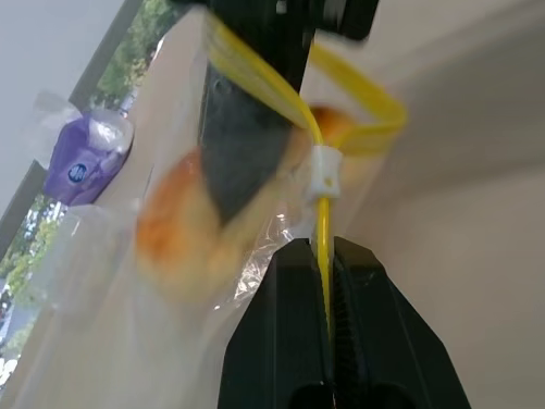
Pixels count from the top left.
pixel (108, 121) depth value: 527 millimetres
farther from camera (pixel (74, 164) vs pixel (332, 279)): pixel (74, 164)
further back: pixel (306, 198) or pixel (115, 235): pixel (115, 235)
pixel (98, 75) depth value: 810 millimetres
